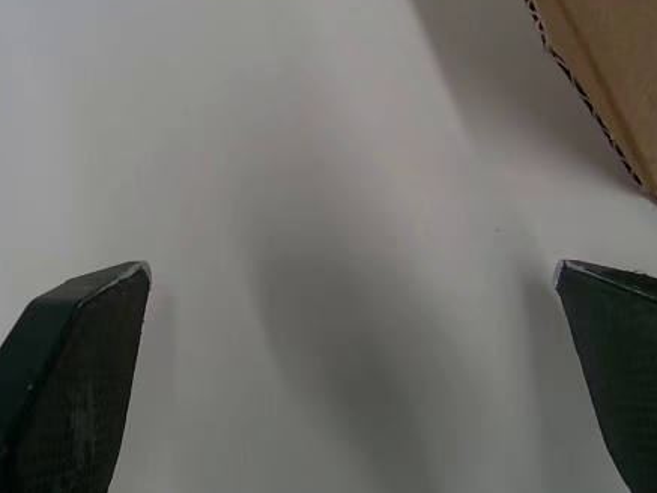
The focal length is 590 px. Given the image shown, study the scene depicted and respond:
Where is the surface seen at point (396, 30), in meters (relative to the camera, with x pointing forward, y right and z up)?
(0.132, 0.015, 0.049)

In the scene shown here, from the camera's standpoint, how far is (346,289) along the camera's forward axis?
0.116 m

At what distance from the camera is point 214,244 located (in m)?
0.122

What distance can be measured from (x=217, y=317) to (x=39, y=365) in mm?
55

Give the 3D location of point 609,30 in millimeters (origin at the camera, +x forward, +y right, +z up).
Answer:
(102, 49, 37)

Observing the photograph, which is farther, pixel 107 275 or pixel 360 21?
pixel 360 21

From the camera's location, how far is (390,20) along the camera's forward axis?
13.3 cm

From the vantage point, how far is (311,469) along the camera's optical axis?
0.349 ft

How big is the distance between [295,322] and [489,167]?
0.049 m

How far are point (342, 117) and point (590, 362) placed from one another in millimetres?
69

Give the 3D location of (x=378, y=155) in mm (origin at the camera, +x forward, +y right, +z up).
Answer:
(124, 10, 19)

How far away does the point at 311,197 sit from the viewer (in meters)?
0.123

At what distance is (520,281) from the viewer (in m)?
0.111

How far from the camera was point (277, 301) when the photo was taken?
0.117 metres

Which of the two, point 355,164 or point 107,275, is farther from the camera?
point 355,164

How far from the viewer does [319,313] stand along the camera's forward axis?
0.115m

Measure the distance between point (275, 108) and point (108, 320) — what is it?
6.8 centimetres

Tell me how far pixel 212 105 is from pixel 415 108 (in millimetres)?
46

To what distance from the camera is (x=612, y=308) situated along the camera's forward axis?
8.5cm
